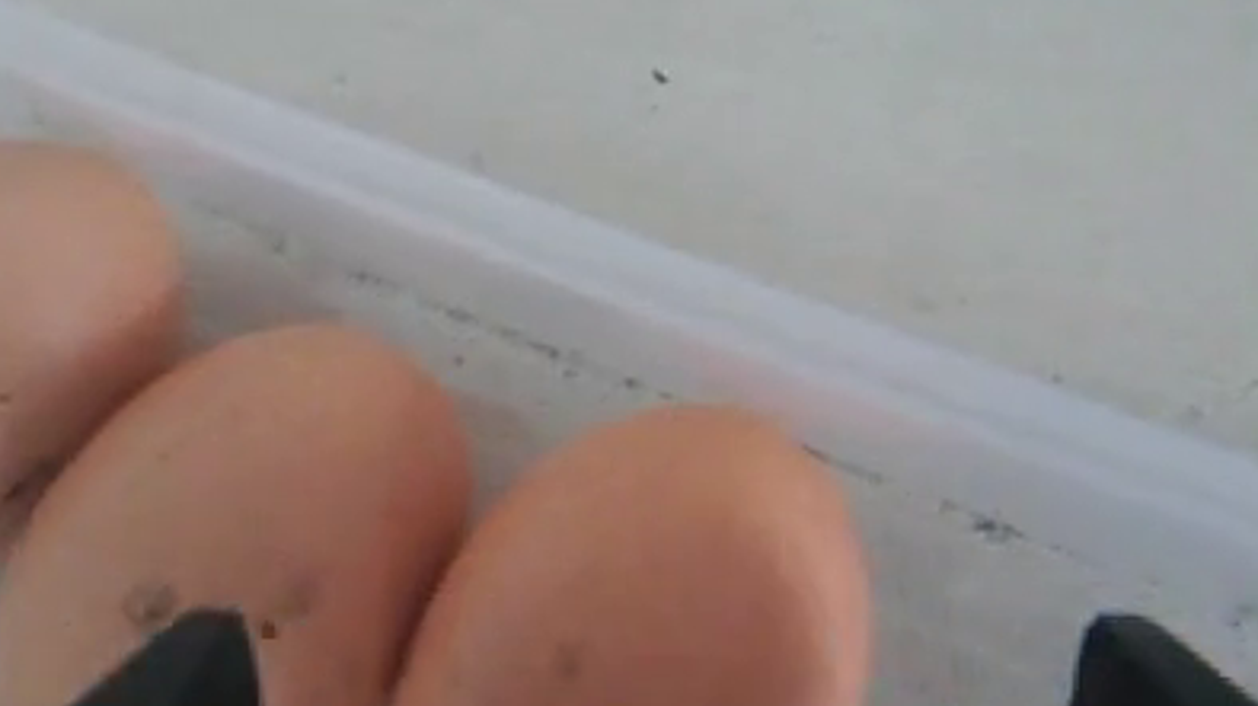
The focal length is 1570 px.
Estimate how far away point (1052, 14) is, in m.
0.196
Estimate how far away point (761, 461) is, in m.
0.149
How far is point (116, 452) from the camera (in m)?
0.159
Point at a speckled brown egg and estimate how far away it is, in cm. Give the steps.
Pixel: (282, 483)
Edges: (58, 481), (410, 633)
Span in the image = sqrt((410 - 58)**2 + (633 - 481)**2) = 383 px
Physical span ~ 3.9 cm
Depth = focal length * physical span / span in the image = 1570 * 3.9 / 383 = 16.0 cm
